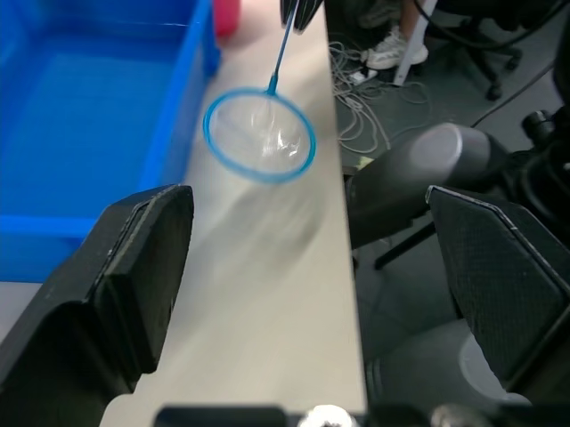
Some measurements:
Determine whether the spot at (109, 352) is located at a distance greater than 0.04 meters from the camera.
Yep
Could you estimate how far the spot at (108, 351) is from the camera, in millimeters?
Roughly 60 millimeters.
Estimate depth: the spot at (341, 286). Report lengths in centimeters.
It's roughly 26.3 centimeters from the lens.
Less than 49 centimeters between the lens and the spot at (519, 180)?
Yep
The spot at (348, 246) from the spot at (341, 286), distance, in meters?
About 0.034 meters.
